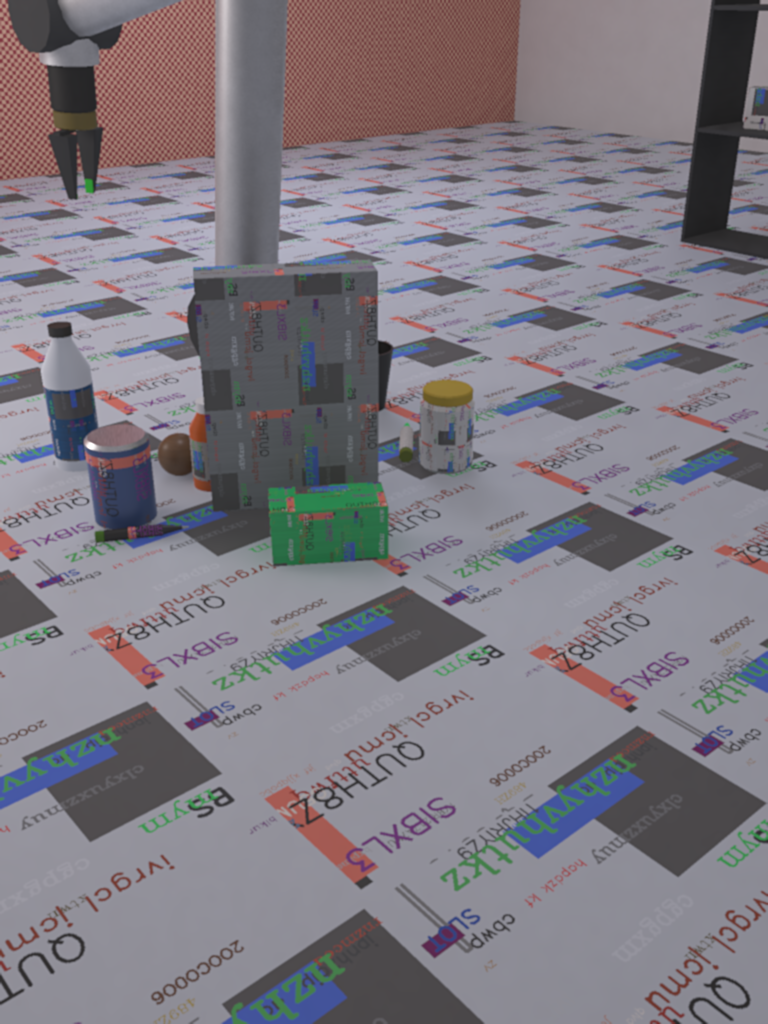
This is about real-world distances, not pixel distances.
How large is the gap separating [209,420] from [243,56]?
0.431 m

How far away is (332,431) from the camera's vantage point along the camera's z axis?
1256 millimetres

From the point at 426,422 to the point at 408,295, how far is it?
33.97 inches

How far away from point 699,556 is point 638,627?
176 millimetres

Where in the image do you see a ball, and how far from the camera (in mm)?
(175, 454), 1335 mm

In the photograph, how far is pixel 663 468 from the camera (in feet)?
4.565

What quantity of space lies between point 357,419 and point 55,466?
437 mm

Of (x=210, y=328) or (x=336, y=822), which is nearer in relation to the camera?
(x=336, y=822)

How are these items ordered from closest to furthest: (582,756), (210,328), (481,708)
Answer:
(582,756)
(481,708)
(210,328)

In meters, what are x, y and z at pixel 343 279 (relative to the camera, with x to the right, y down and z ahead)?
(-0.046, -0.263, 1.174)

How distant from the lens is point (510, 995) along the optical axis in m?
0.672

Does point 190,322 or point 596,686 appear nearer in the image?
point 596,686

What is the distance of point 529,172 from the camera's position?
3.493 m

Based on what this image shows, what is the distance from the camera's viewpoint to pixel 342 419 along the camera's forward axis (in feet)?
4.106

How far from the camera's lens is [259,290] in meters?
1.164

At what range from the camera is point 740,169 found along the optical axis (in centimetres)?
354.3

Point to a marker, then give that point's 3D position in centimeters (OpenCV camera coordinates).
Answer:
[406,443], at (3.1, -9.4, 142.0)

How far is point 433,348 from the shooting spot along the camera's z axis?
6.040 feet

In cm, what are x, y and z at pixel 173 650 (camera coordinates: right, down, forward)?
(-20.6, 13.5, 101.6)
